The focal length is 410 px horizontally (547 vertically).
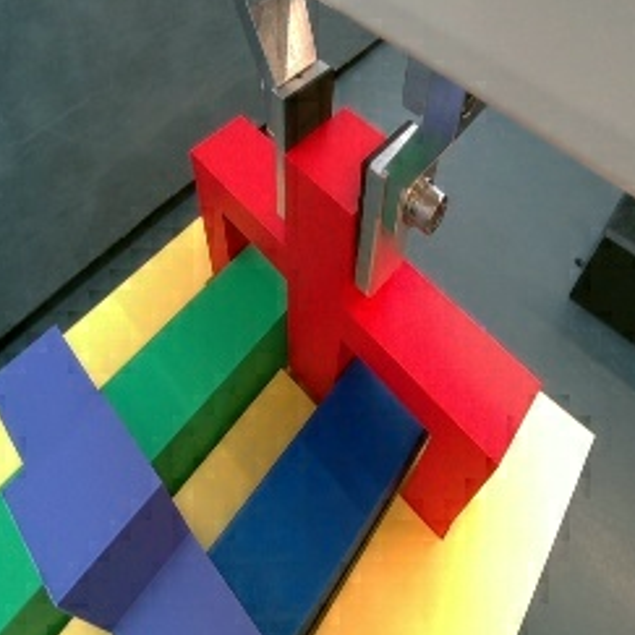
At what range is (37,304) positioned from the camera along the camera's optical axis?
0.28 meters

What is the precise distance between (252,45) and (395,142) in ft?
0.15

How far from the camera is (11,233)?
0.27m

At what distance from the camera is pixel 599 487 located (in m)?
0.24

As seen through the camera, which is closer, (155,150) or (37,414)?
(37,414)

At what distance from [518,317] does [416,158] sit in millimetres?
221

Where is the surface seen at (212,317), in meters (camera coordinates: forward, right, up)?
(0.190, -0.049, 0.000)

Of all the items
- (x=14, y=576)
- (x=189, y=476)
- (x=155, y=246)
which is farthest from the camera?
(x=155, y=246)

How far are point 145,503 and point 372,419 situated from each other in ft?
0.30

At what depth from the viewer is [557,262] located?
0.32 m

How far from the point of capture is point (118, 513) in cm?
10.4

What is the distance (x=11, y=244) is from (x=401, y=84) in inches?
14.45

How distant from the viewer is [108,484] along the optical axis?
0.11m

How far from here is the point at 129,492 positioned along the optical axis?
0.11 m

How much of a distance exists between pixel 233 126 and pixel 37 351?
11.1 centimetres

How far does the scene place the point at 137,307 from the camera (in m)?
0.23

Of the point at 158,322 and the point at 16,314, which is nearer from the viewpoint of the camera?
the point at 158,322

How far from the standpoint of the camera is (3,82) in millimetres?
268

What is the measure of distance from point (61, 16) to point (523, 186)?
37.8cm

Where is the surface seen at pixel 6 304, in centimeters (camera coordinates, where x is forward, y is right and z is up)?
(27.2, -21.1, 0.7)

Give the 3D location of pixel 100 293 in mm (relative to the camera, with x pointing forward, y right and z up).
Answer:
(300, -161, 13)

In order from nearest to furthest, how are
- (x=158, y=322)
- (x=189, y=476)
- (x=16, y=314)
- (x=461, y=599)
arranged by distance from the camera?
(x=461, y=599)
(x=189, y=476)
(x=158, y=322)
(x=16, y=314)

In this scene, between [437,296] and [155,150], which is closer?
[437,296]
